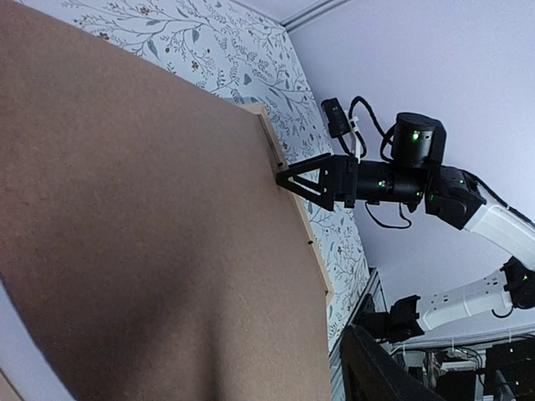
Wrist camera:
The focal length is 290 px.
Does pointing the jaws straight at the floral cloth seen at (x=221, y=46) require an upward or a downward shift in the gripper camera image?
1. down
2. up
2
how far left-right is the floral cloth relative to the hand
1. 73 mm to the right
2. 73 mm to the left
2
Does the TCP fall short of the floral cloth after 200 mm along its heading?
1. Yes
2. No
1
